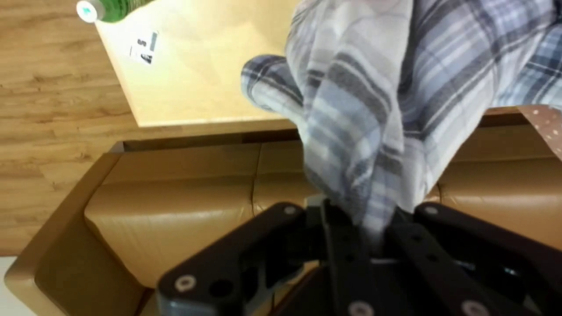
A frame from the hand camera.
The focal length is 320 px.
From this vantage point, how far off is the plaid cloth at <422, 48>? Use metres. 0.158
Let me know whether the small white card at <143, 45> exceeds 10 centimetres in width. No.
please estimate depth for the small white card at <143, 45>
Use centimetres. 72.5
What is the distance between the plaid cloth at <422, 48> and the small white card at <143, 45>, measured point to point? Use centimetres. 71.3
